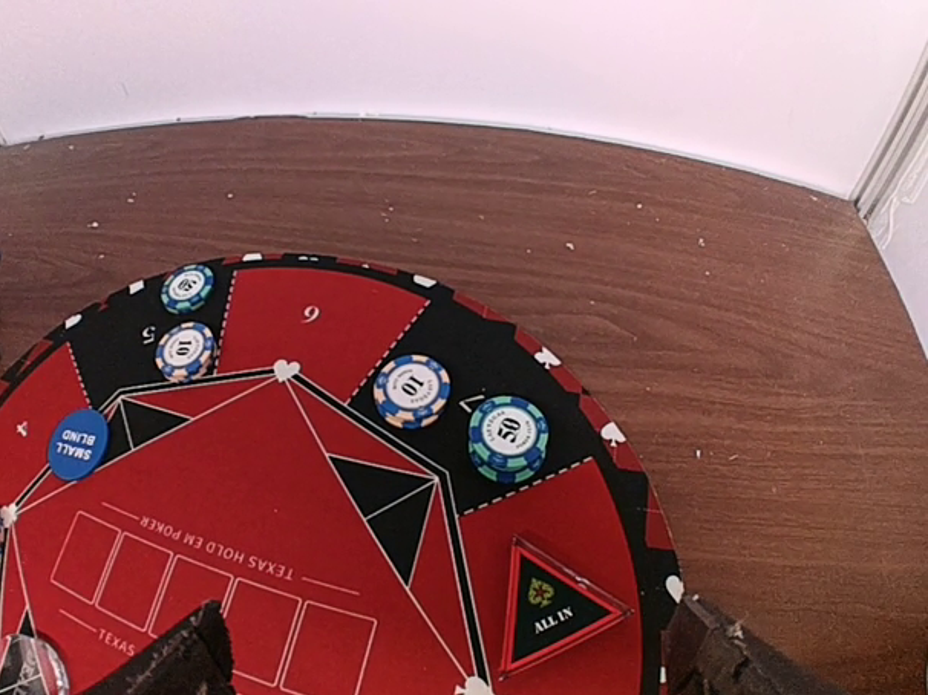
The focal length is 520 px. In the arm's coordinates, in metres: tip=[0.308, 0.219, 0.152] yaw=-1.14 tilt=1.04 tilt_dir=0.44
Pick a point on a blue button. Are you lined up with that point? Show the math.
Blue button: pixel (78, 444)
Spot straight below the gripper: (458, 669)
Gap right in the picture: about -0.228 m
Gap up in the picture: about 0.105 m
Picture right, in the arm's axes = (cos(yaw), sin(yaw)) = (cos(-1.14), sin(-1.14)) = (0.418, -0.909)
Picture up, in the arm's axes = (-sin(yaw), cos(yaw)) = (0.909, 0.418)
Move = gap right * picture right + gap up * picture up = -0.228 * (0.418, -0.909) + 0.105 * (0.909, 0.418) = (0.000, 0.251) m
Target = tip + move = (0.308, 0.219) + (0.000, 0.251) = (0.308, 0.470) m
Length of the move = sqrt(0.000^2 + 0.251^2) = 0.251 m
Lined up (within 0.02 m)? 0.251 >= 0.02, so no
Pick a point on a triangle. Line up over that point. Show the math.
Triangle: pixel (555, 608)
Spot straight below the gripper: (458, 669)
Gap right in the picture: about 0.045 m
Gap up in the picture: about 0.026 m
Picture right, in the arm's axes = (cos(yaw), sin(yaw)) = (cos(-1.14), sin(-1.14)) = (0.418, -0.909)
Picture up, in the arm's axes = (-sin(yaw), cos(yaw)) = (0.909, 0.418)
Move = gap right * picture right + gap up * picture up = 0.045 * (0.418, -0.909) + 0.026 * (0.909, 0.418) = (0.042, -0.030) m
Target = tip + move = (0.308, 0.219) + (0.042, -0.030) = (0.350, 0.189) m
Length of the move = sqrt(0.042^2 + (-0.030)^2) = 0.052 m
Lined up already (within 0.02 m)? 0.052 >= 0.02, so no
